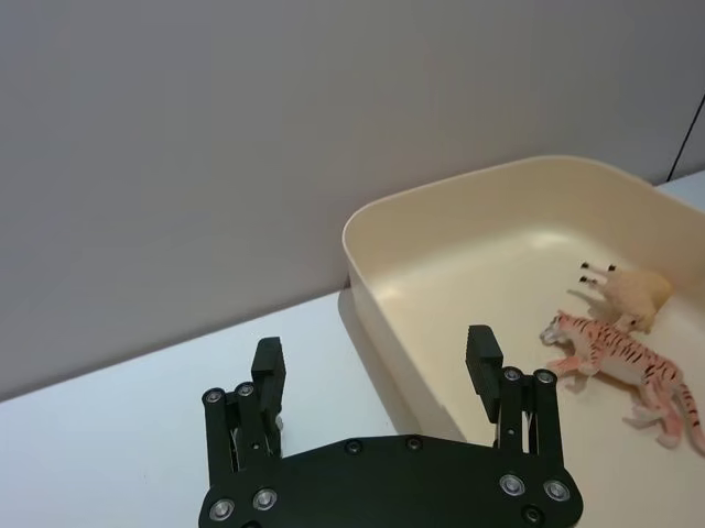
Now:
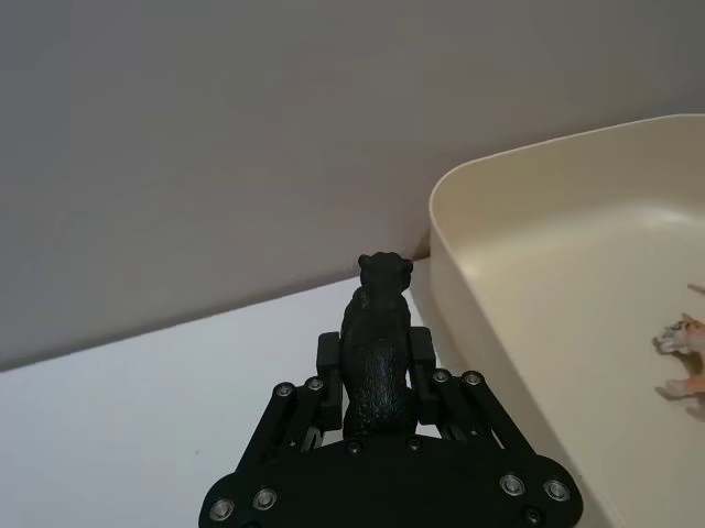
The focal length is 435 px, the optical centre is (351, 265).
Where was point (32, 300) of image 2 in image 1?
out of view
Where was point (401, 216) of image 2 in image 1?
[324, 249]
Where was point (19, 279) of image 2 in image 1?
out of view
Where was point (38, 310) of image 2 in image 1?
out of view
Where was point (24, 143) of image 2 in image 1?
out of view
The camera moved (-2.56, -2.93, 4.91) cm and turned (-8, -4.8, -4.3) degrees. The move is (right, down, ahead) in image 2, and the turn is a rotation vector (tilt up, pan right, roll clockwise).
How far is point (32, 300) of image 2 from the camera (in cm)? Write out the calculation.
Same point in image 1: out of view, so can't triangulate
Depth ≈ 25.8 cm
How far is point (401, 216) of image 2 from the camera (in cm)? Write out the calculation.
Same point in image 1: (324, 249)
Lens distortion: small
With the camera's turn undone = (324, 249) rotated by (8, 4.8, 4.3) degrees = (364, 187)
Parallax in x = 364 - 401 = -37 px
Pixels from centre = 364 - 351 = 13 px
Depth = (focal length · move right - pixels from centre · move ahead) / parallax = (435 · (-2.56) - 13 · 4.91) / (-37) = (-1113.6 - 63.83) / (-37) = -1177.43 / (-37) = 31.8 cm
